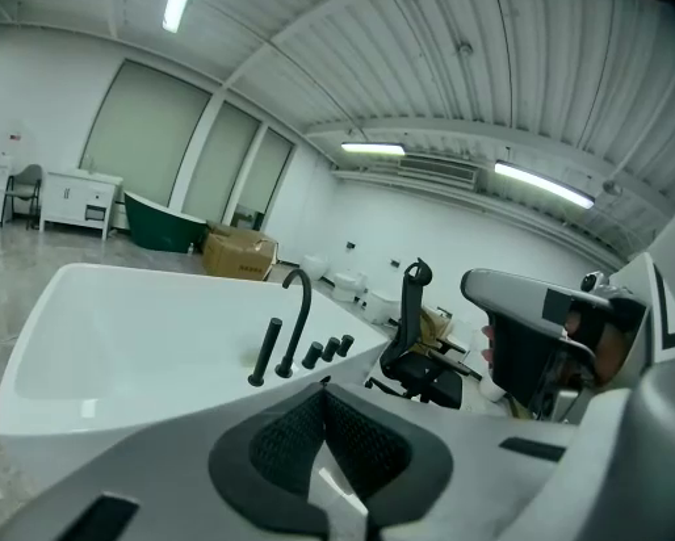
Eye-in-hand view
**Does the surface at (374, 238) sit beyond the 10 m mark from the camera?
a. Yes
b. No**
b

